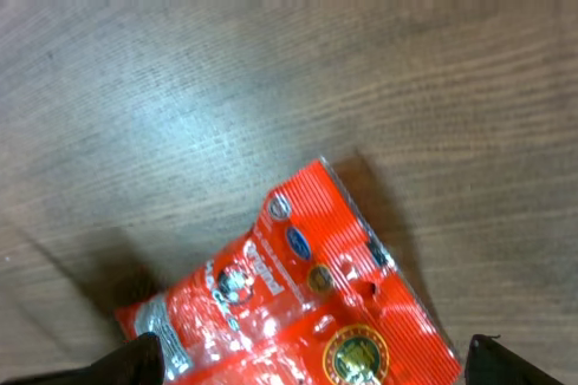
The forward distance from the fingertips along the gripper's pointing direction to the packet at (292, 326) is 0.06 meters.
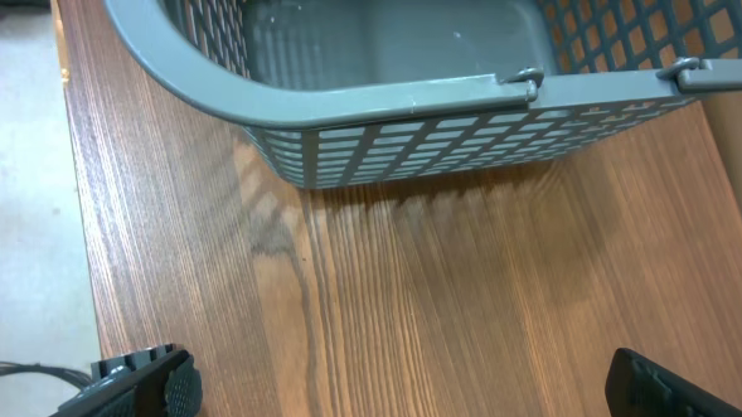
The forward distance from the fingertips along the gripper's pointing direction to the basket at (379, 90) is 0.11 meters.
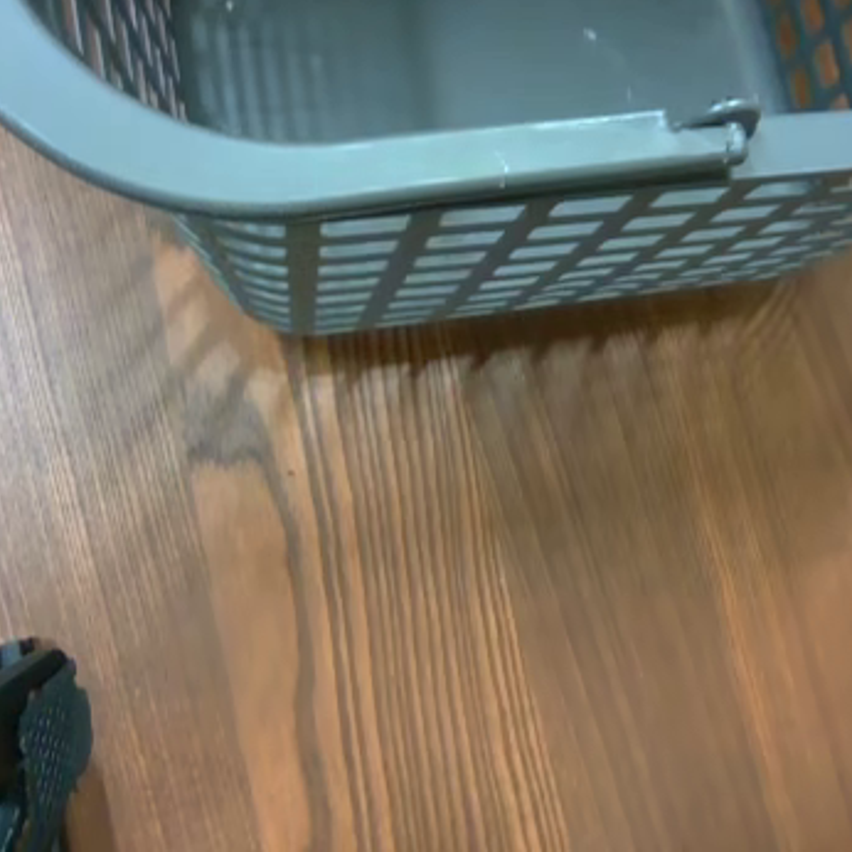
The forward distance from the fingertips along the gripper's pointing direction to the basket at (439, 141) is 0.11 meters.
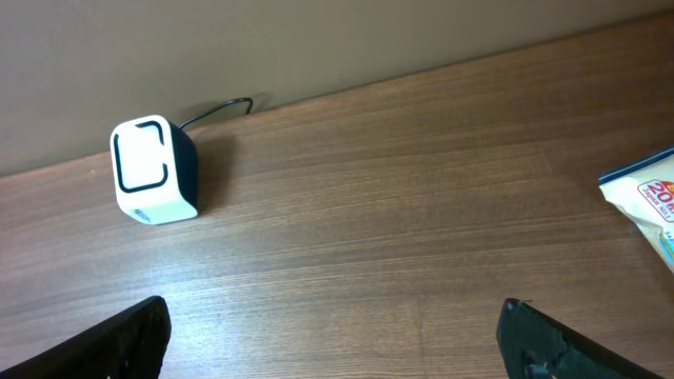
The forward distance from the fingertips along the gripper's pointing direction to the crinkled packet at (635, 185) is 0.22 meters.
